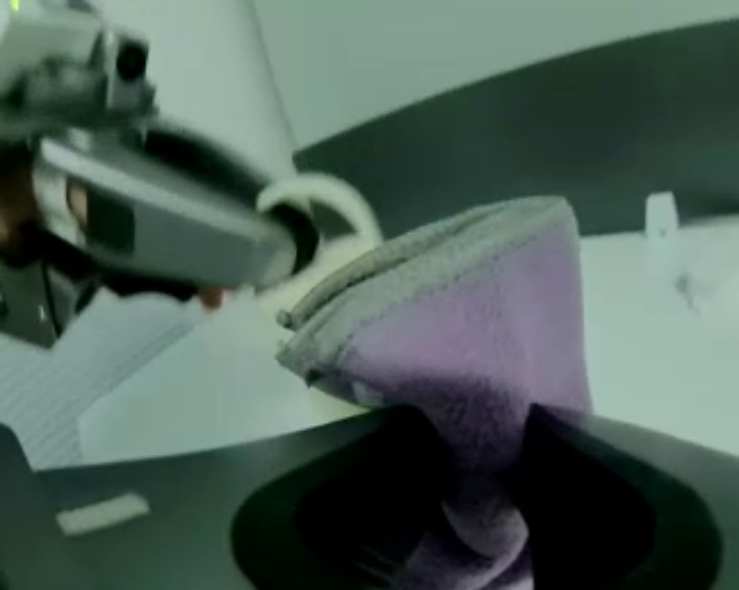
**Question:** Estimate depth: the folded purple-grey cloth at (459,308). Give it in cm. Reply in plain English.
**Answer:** The z-distance from the camera to the folded purple-grey cloth at (459,308) is 8.6 cm.

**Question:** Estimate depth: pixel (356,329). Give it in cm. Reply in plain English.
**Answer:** The z-distance from the camera to pixel (356,329) is 9.2 cm.

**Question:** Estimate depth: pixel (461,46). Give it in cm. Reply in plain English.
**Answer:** The z-distance from the camera to pixel (461,46) is 54.6 cm.

